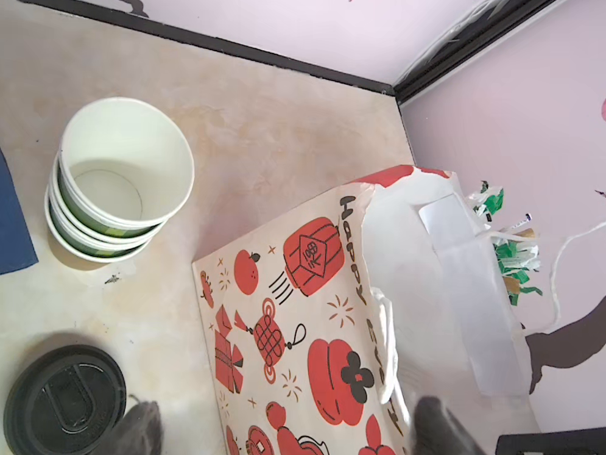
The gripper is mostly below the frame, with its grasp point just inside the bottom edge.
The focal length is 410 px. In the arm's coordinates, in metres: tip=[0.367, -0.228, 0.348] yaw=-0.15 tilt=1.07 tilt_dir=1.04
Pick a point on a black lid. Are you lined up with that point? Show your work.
Black lid: at (67, 396)
Spot straight below the gripper: (59, 426)
Offset right in the picture ~ 0.002 m
Offset up in the picture ~ 0.020 m
Picture right, in the arm's axes = (cos(yaw), sin(yaw)) = (cos(-0.15), sin(-0.15)) = (0.989, -0.149)
Picture up, in the arm's axes = (-sin(yaw), cos(yaw)) = (0.149, 0.989)
Move = offset right * picture right + offset up * picture up = 0.002 * (0.989, -0.149) + 0.020 * (0.149, 0.989) = (0.005, 0.019) m
New position = tip + move = (0.367, -0.228) + (0.005, 0.019) = (0.372, -0.209) m
Distance to move = sqrt(0.005**2 + 0.019**2) = 0.01965 m
Lined up (within 0.02 m)? 0.01965 < 0.02, so yes
